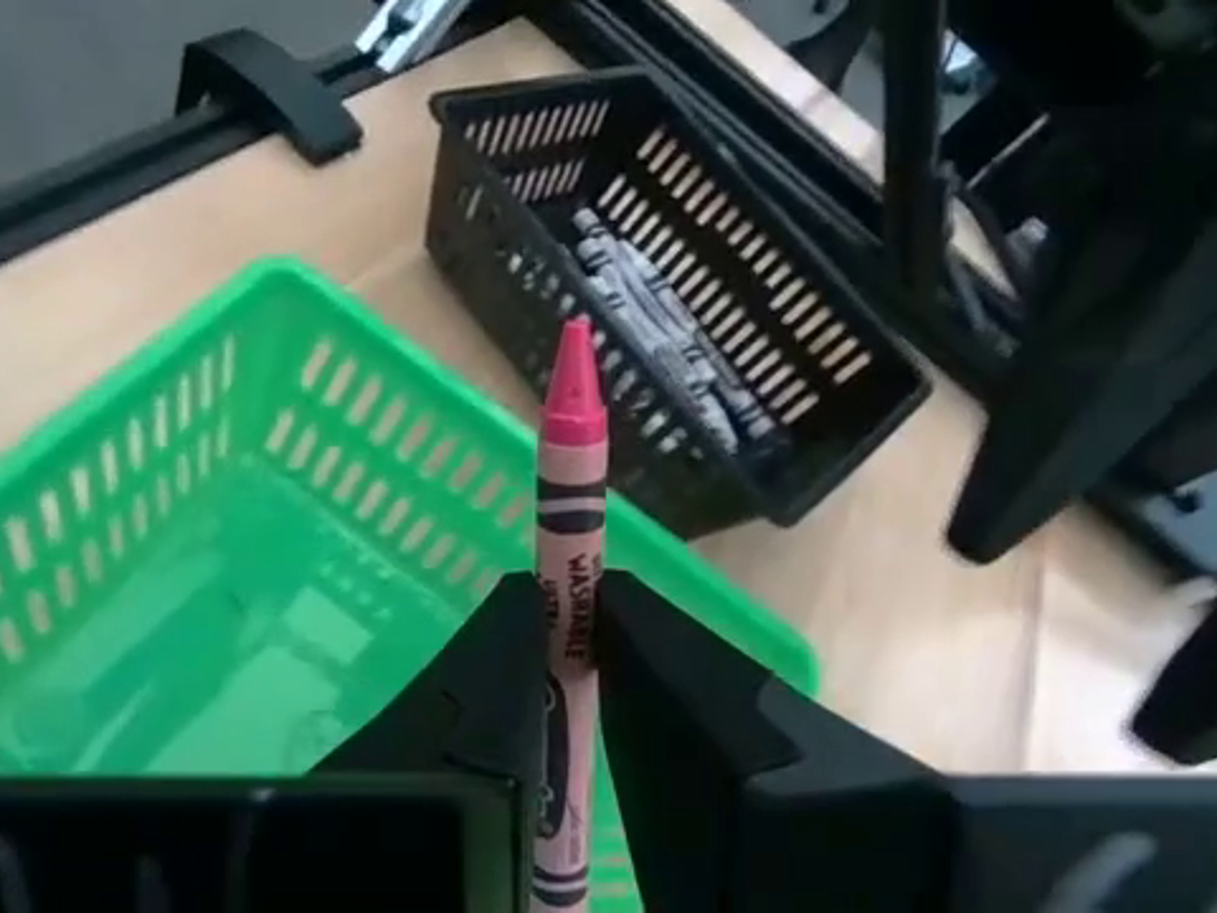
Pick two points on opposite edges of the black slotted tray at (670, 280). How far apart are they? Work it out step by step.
Actual span ≈ 15.6 cm
Edge pixels: (454, 93), (831, 490)
Span in pixels = √((831 − 454)² + (490 − 93)²) = 547 px
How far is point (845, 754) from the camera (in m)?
0.061
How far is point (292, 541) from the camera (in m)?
0.202
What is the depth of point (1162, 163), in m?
0.126
